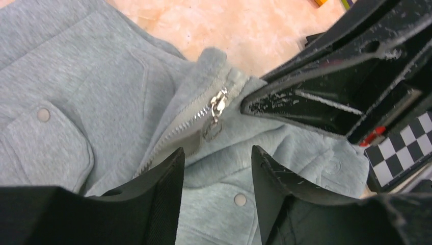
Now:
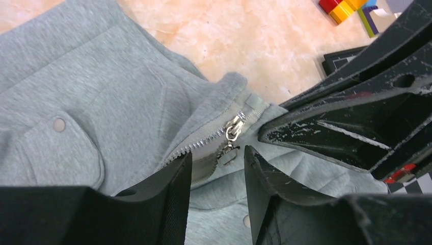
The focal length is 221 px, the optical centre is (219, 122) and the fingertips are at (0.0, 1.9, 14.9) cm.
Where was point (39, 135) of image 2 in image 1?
[24, 126]
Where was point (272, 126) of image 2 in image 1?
[253, 98]
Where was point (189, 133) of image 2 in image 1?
[176, 114]
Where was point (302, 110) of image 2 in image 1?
[280, 81]
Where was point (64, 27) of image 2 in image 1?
[40, 14]
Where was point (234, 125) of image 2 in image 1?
[218, 101]
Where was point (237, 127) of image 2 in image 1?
[221, 103]
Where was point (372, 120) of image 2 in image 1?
[346, 88]
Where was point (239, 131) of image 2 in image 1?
[223, 107]
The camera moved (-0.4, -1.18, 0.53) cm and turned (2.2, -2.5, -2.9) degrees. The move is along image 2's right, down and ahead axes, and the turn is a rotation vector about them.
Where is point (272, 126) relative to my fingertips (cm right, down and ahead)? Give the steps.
Match in image 1: (253, 98)
Lens distortion: small
With the camera's turn undone = (253, 98) rotated by (-2.2, 2.5, 2.9) degrees = (264, 108)
Disparity in y = 108 - 126 = -18 px
Pixels from centre = 108 - 122 = -14 px
Depth = (focal length × move down - pixels from centre × move ahead) / disparity = (221 × (-1.18) - (-14) × 0.53) / (-18) = (-260.78 - (-7.42)) / (-18) = -253.36 / (-18) = 14.1 cm
Right of the camera = (x - centre x) × depth / focal length = (272 - 219) × 14.1 / 221 = 3.4 cm
Down from the camera = (y - centre y) × depth / focal length = (126 - 122) × 14.1 / 221 = 0.3 cm
From the fingertips = (right, down, depth) - fingertips = (3.4, 0.3, 14.1) - (0.0, 1.9, 14.9) = (3.4, -1.6, -0.8) cm
Between the fingers? maybe
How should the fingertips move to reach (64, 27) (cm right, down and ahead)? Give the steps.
Match in image 1: (40, 14)
Lens distortion: small
With the camera's turn undone = (40, 14) rotated by (-2.2, 2.5, 2.9) degrees = (64, 19)
Disparity in y = 19 - 27 = -8 px, too small to triangulate
Estimated depth ≈ 26.5 cm
Right of the camera ≈ -18.9 cm
Down from the camera ≈ -11.5 cm
From the fingertips = (right, down, depth) - fingertips = (-18.9, -11.5, 26.5) - (0.0, 1.9, 14.9) = (-18.9, -13.4, 11.6) cm
Between the fingers? no
